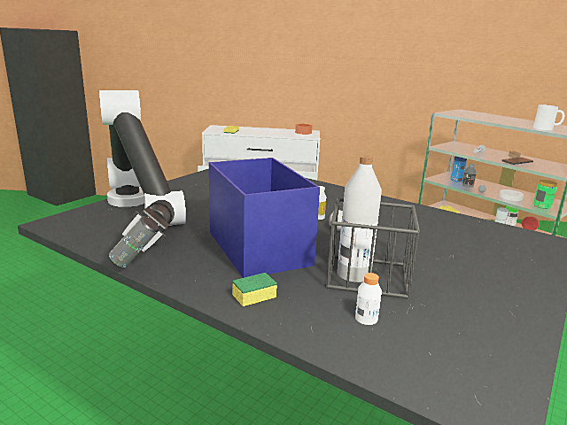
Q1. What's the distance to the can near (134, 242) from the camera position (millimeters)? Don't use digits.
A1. One thousand one hundred nine millimetres.

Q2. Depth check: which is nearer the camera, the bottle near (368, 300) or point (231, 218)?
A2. The bottle near (368, 300).

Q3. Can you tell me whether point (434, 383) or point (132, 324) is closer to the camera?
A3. Point (434, 383).

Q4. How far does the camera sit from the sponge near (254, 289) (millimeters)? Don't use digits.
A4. One thousand thirty-six millimetres.

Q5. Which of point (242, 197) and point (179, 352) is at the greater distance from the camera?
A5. Point (179, 352).

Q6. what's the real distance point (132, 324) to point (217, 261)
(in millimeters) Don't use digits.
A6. One thousand one hundred eighty-nine millimetres.

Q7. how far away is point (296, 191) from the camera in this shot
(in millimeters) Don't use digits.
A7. One thousand one hundred thirty millimetres.

